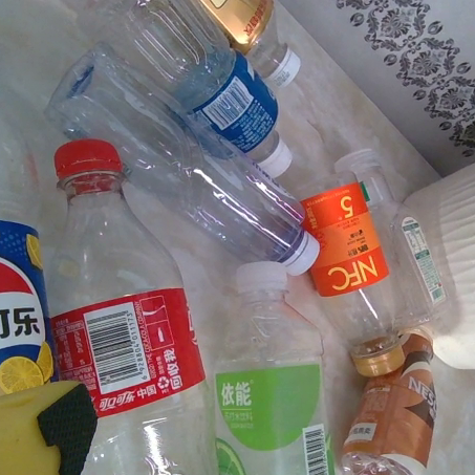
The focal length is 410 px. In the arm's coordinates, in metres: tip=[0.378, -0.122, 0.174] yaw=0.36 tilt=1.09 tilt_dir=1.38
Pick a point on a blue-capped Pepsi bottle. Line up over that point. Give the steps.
Blue-capped Pepsi bottle: at (6, 324)
Spot straight below the gripper: (109, 414)
Error right in the picture ≈ -0.043 m
Error up in the picture ≈ 0.028 m
Picture right, in the arm's axes = (cos(yaw), sin(yaw)) = (cos(0.36), sin(0.36)) = (0.936, 0.352)
Picture up, in the arm's axes = (-sin(yaw), cos(yaw)) = (-0.352, 0.936)
Move = error right × picture right + error up × picture up = -0.043 × (0.936, 0.352) + 0.028 × (-0.352, 0.936) = (-0.050, 0.011) m
Goal = tip + move = (0.378, -0.122) + (-0.050, 0.011) = (0.328, -0.111) m
Length of the move = √((-0.050)² + 0.011²) = 0.051 m
Already lined up (within 0.02 m)? 0.051 ≥ 0.02, so no
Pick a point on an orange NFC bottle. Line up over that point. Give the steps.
Orange NFC bottle: at (355, 285)
Spot straight below the gripper: (109, 414)
Error right in the picture ≈ 0.164 m
Error up in the picture ≈ 0.093 m
Picture right, in the arm's axes = (cos(yaw), sin(yaw)) = (cos(0.36), sin(0.36)) = (0.936, 0.352)
Picture up, in the arm's axes = (-sin(yaw), cos(yaw)) = (-0.352, 0.936)
Move = error right × picture right + error up × picture up = 0.164 × (0.936, 0.352) + 0.093 × (-0.352, 0.936) = (0.121, 0.145) m
Goal = tip + move = (0.378, -0.122) + (0.121, 0.145) = (0.499, 0.023) m
Length of the move = √(0.121² + 0.145²) = 0.189 m
Already lined up (within 0.02 m)? 0.189 ≥ 0.02, so no
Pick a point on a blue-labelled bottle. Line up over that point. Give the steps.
Blue-labelled bottle: at (174, 156)
Spot straight below the gripper: (109, 414)
Error right in the picture ≈ 0.019 m
Error up in the picture ≈ 0.140 m
Picture right, in the arm's axes = (cos(yaw), sin(yaw)) = (cos(0.36), sin(0.36)) = (0.936, 0.352)
Picture up, in the arm's axes = (-sin(yaw), cos(yaw)) = (-0.352, 0.936)
Move = error right × picture right + error up × picture up = 0.019 × (0.936, 0.352) + 0.140 × (-0.352, 0.936) = (-0.031, 0.138) m
Goal = tip + move = (0.378, -0.122) + (-0.031, 0.138) = (0.347, 0.016) m
Length of the move = √((-0.031)² + 0.138²) = 0.141 m
Already lined up (within 0.02 m)? 0.141 ≥ 0.02, so no
